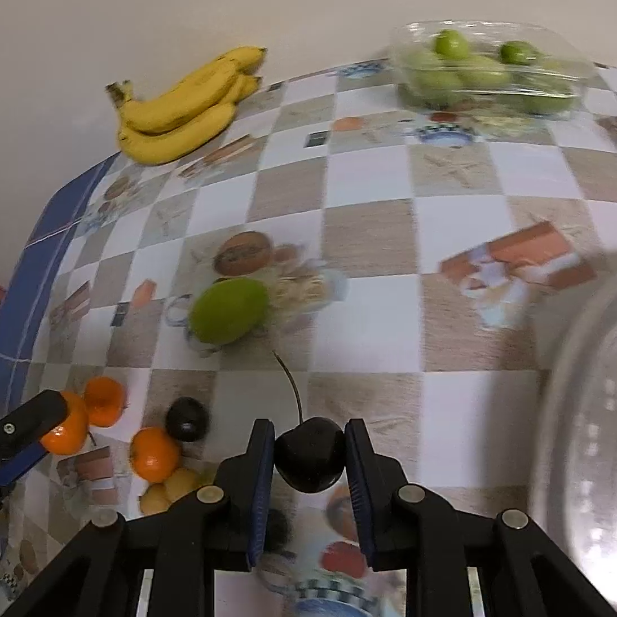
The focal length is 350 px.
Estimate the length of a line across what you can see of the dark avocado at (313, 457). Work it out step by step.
Real span ≈ 2.6 cm
Edge pixels: (294, 427), (332, 486)
Span in pixels = √((332 − 294)² + (486 − 427)²) = 70 px
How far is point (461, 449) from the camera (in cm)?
15.7
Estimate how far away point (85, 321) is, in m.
0.31
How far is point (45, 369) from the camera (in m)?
0.32
